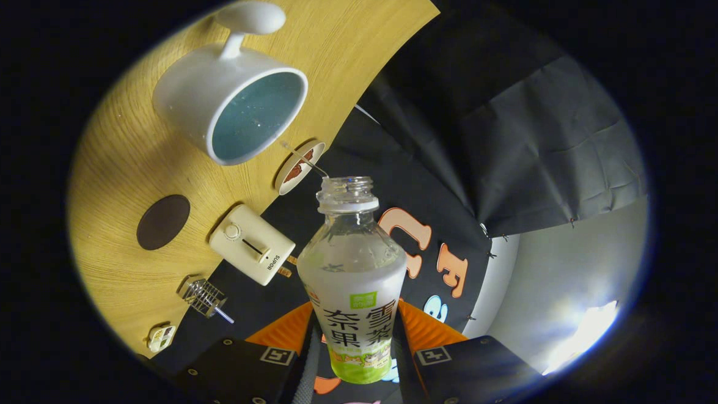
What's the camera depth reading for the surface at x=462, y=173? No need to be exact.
Measured from the camera, the surface at x=462, y=173 is 44 inches away.
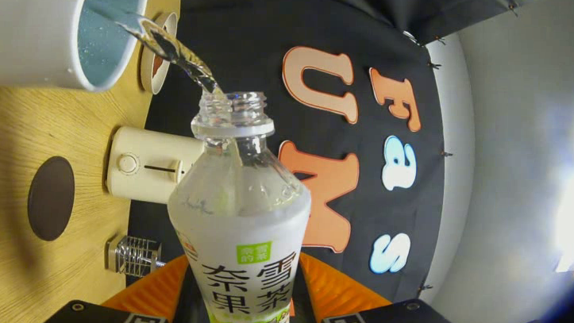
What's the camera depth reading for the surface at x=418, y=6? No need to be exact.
Measured from the camera, the surface at x=418, y=6 is 42 inches away.
